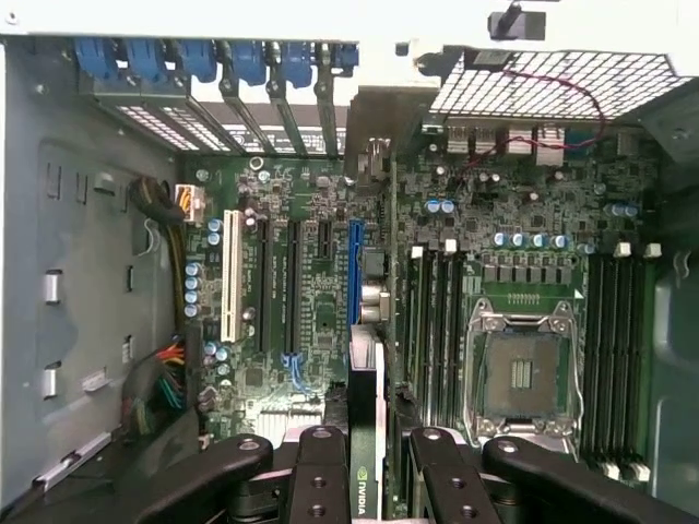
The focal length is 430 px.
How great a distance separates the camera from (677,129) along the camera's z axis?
0.738 ft

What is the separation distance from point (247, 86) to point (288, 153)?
10.3cm

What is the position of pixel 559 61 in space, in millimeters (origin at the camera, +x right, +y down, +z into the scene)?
(80, -78, 162)

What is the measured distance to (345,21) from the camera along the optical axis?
141 mm

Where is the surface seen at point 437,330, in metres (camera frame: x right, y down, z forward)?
(0.060, 0.043, 0.291)

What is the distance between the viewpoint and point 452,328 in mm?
292

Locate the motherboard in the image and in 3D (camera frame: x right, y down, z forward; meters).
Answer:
(294, 359), at (-0.036, 0.061, 0.283)

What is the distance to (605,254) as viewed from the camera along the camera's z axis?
28.9 centimetres

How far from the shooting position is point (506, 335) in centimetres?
29.2

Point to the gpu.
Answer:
(363, 486)

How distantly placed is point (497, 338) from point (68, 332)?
24.8cm

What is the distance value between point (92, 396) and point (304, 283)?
0.139m

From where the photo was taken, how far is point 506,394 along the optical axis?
0.293 metres

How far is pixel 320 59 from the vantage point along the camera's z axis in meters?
0.178

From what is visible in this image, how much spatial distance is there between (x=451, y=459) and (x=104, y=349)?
18.7 centimetres

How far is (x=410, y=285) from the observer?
293mm

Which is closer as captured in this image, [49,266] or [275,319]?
[49,266]

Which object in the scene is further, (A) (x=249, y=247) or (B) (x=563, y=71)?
(A) (x=249, y=247)

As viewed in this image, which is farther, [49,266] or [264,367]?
[264,367]
